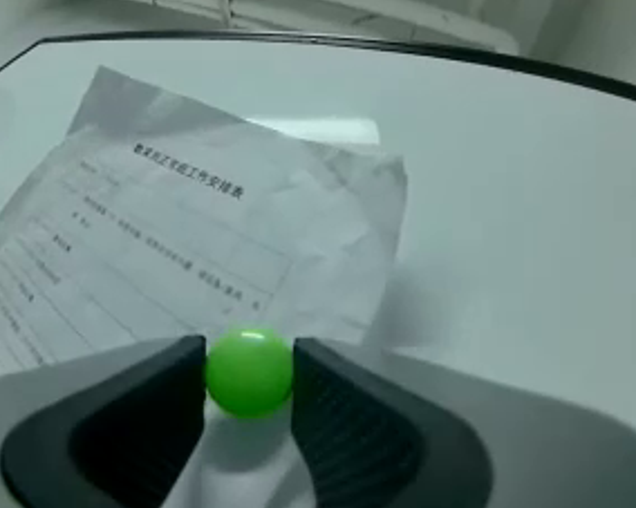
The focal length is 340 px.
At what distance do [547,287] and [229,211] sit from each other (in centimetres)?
13.9

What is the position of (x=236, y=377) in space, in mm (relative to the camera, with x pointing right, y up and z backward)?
(-26, -42, -112)

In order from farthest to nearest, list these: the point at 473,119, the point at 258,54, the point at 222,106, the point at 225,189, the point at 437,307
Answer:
the point at 258,54 → the point at 222,106 → the point at 473,119 → the point at 225,189 → the point at 437,307

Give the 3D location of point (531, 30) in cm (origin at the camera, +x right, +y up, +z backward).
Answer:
(116.1, 106.0, -141.8)

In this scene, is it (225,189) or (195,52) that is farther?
(195,52)

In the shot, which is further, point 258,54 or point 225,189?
point 258,54

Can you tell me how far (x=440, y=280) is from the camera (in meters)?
0.137

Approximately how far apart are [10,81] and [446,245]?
2.030ft

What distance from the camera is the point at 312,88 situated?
212mm

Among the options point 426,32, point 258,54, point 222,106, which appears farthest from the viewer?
point 426,32

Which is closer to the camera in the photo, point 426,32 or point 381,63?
point 381,63

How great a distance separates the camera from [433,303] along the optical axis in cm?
13.2

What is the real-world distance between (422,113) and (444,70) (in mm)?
55

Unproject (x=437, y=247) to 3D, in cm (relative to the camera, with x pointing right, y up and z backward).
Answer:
(5.0, 0.2, -14.4)

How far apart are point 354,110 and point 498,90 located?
9.5cm

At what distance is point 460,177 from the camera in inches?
6.35

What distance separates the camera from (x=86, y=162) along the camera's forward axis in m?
0.172

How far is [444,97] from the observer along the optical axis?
19.5 centimetres

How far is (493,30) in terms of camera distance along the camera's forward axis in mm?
1105

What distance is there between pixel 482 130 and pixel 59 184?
25.4 cm

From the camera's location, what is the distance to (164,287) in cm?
14.1

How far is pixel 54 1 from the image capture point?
1.916 metres

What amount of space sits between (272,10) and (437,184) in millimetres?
1766
